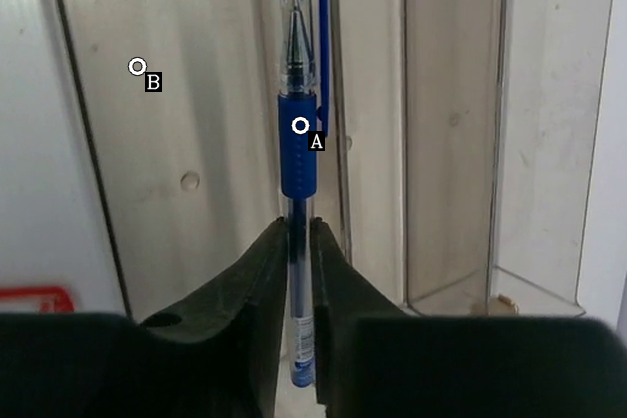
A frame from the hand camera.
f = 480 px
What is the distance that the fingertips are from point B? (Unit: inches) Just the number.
3.6
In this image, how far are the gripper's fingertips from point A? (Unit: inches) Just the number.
1.5
